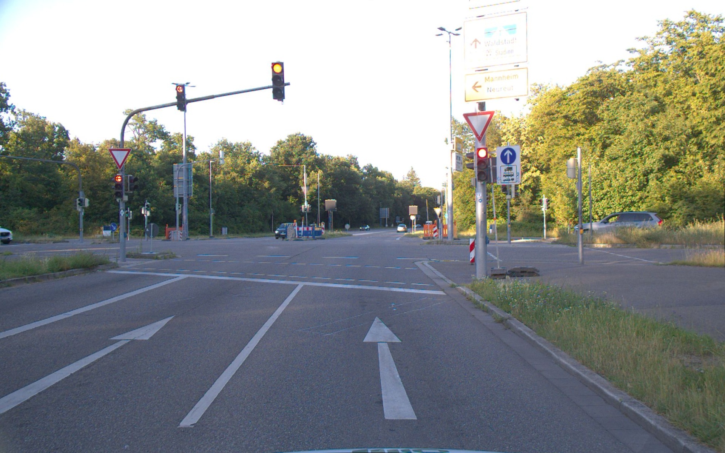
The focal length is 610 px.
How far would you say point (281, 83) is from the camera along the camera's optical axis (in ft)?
64.1

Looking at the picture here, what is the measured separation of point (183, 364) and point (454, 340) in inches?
132

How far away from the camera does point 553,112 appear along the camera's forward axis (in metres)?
61.8

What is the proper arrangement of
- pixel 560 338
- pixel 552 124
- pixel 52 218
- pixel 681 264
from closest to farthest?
1. pixel 560 338
2. pixel 681 264
3. pixel 552 124
4. pixel 52 218

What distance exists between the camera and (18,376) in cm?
591

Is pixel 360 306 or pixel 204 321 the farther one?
pixel 360 306

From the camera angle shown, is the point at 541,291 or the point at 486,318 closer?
the point at 486,318

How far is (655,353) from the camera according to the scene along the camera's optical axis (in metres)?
5.95

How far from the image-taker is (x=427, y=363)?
6.53 meters

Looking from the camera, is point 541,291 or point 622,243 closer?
point 541,291

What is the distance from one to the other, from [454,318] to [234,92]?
13.6 metres

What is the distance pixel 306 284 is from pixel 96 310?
5.13m

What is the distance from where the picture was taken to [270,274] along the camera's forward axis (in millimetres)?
16579

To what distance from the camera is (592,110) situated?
205ft

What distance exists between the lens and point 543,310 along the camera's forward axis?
29.1 ft

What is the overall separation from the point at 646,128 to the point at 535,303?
4525 cm

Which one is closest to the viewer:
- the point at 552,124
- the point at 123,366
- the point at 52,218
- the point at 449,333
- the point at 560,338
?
the point at 123,366

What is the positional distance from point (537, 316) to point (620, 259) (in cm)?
1362

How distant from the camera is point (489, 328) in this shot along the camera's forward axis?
874cm

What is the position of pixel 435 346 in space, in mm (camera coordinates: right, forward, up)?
(812, 7412, -1432)

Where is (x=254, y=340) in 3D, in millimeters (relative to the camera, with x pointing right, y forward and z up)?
(-1434, 7683, -1414)

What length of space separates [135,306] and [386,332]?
4.96m

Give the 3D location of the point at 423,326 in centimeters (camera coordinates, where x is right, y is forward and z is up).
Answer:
(80, 881, -142)
